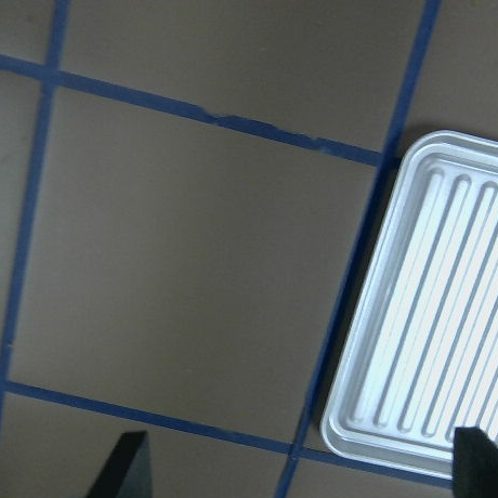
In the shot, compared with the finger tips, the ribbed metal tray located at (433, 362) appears higher.
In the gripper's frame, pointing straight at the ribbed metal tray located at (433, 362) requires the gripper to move down.
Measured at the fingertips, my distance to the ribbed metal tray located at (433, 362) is 0.26 m.
